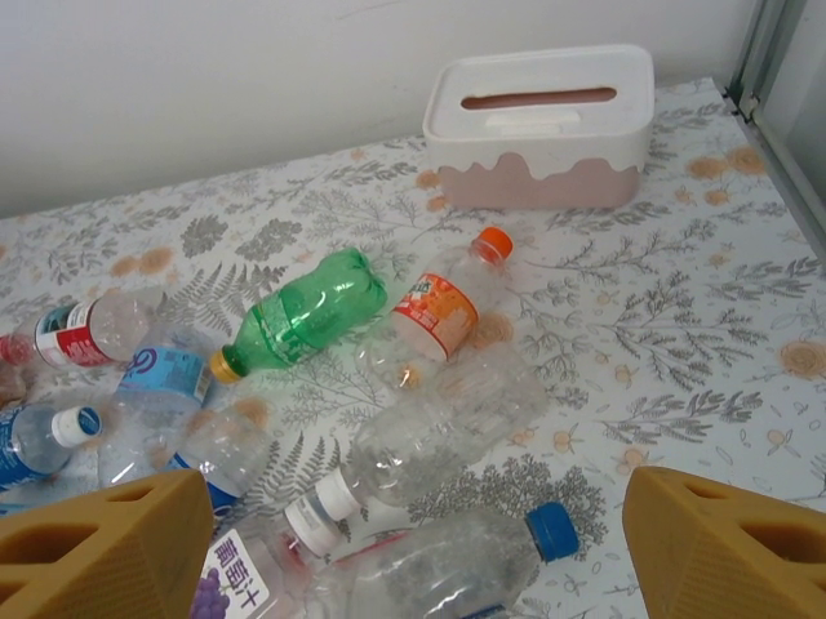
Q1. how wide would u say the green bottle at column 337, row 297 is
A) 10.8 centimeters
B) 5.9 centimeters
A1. B

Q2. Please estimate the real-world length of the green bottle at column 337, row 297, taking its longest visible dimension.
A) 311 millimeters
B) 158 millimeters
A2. B

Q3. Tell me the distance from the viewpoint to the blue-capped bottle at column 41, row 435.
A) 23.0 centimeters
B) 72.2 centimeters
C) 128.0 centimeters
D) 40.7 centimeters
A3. D

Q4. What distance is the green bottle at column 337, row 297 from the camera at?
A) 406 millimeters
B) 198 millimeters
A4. A

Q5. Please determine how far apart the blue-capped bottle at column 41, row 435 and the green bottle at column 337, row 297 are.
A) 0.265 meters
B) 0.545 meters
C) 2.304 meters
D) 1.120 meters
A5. A

